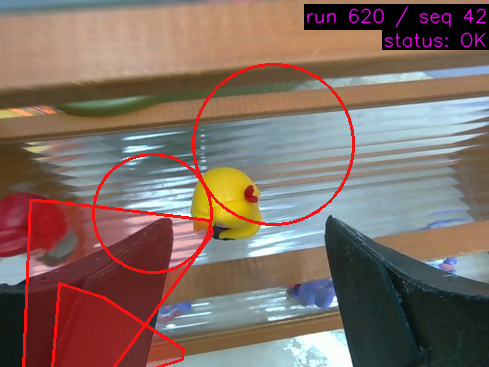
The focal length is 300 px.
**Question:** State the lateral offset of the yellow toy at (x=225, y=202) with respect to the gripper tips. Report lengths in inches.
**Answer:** 0.4 inches left

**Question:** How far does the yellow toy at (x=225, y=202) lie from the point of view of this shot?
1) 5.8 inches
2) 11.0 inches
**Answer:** 1) 5.8 inches

